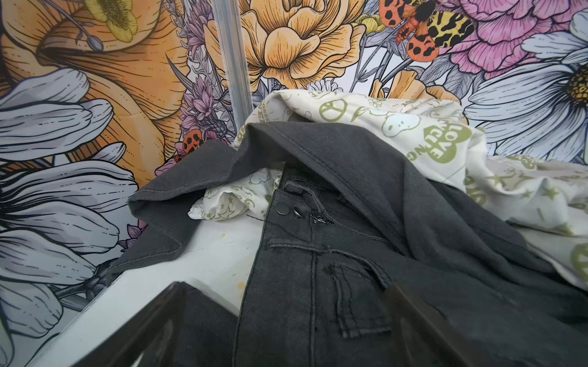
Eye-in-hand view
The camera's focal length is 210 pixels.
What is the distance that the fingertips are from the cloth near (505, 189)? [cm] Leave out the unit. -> 17
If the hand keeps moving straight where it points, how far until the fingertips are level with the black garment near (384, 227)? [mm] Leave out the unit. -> 90
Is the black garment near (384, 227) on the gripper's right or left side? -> right
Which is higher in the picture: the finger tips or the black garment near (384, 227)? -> the black garment near (384, 227)
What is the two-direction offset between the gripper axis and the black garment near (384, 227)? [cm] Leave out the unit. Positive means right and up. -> [9, -4]
